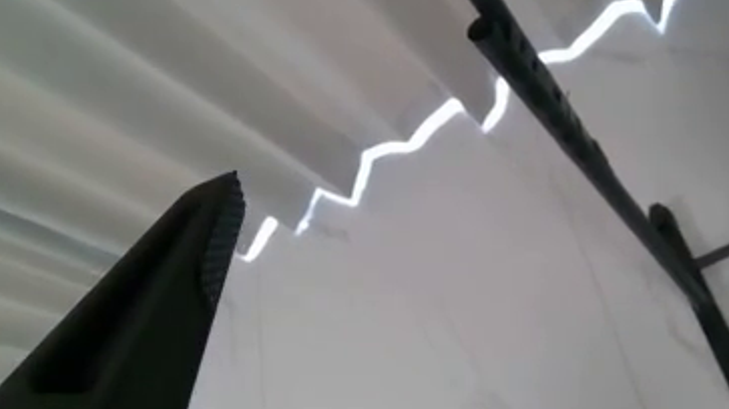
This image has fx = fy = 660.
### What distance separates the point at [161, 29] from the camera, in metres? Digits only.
1.105

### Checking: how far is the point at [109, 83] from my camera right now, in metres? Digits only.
1.165

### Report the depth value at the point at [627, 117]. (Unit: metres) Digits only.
1.165

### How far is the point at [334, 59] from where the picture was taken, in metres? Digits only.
1.232

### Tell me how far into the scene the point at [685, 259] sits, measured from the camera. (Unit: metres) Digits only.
0.964

